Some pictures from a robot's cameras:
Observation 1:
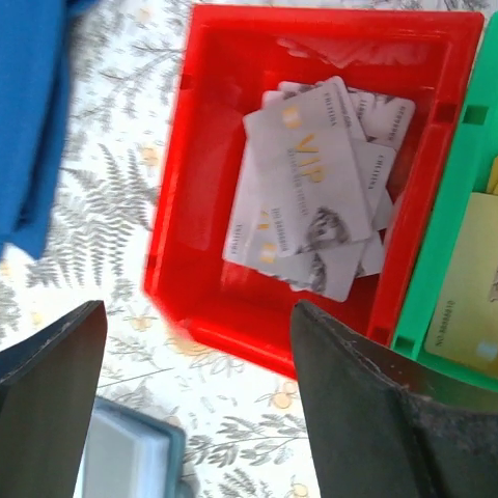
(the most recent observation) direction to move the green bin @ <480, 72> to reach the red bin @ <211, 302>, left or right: left
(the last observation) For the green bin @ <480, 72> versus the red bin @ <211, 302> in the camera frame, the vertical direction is up.
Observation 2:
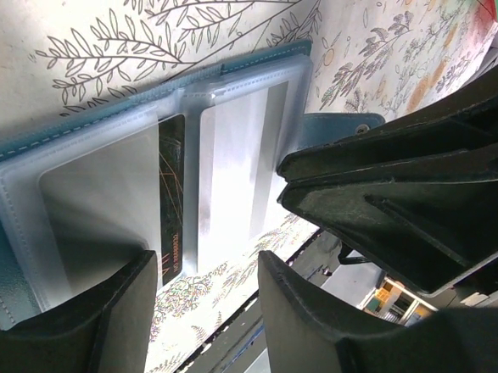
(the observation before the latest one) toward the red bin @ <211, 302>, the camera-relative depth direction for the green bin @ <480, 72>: farther
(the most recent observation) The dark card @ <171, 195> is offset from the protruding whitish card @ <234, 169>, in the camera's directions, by 2.5 cm left, 1.1 cm down and 1.3 cm back.
